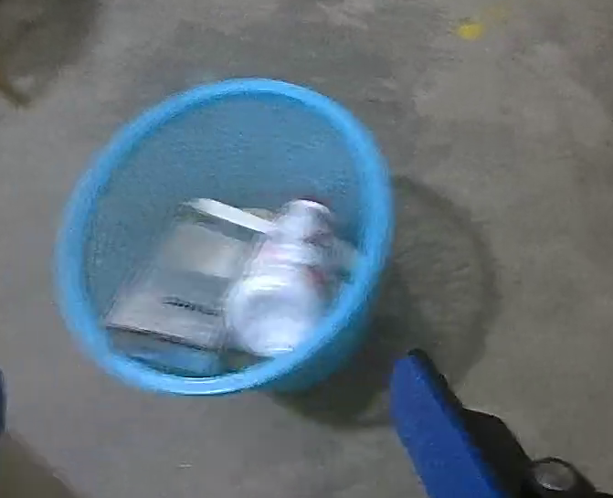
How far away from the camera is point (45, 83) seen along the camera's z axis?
84.2 cm

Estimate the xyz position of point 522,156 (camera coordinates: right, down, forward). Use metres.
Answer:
(0.242, -0.097, 0.586)

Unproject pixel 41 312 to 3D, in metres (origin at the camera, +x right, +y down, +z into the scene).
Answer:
(-0.335, 0.086, 0.659)

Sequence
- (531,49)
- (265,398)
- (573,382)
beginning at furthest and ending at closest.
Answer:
(531,49), (265,398), (573,382)

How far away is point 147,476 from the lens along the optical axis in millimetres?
544

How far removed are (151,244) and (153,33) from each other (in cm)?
47.9

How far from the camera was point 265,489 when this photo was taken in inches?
20.28

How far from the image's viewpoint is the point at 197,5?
821 mm

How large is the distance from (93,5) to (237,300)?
0.790 meters

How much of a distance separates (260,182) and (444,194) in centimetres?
19.9

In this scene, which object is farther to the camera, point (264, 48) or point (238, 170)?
point (264, 48)

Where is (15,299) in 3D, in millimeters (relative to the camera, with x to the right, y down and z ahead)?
(-384, 72, 678)

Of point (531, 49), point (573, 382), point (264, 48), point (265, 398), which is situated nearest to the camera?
point (573, 382)

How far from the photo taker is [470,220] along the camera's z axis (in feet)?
1.879

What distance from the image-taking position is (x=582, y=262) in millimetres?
524

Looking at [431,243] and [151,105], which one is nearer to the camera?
[431,243]

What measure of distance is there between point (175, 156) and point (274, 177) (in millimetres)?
100

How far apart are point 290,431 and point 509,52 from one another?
0.508 meters

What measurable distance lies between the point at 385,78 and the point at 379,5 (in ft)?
0.438

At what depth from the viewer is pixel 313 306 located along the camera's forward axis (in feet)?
1.194

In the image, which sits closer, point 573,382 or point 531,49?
point 573,382

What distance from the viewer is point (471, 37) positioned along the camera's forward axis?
26.16 inches

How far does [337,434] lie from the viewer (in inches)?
20.54
